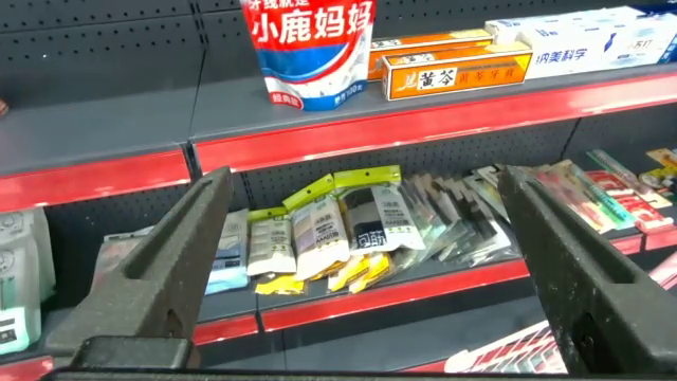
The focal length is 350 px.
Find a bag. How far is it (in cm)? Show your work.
Position in the image: (312, 48)
Edge pixels: (257, 55), (368, 55)
Size in pixels = 368 - 257 = 111 px
Actual size ≈ 12.8 cm
Distance = focal length · actual size / size in pixels = 350 · 12.8 / 111 = 40.4 cm
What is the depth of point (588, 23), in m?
0.452
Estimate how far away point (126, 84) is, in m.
0.515
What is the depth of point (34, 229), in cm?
71.3
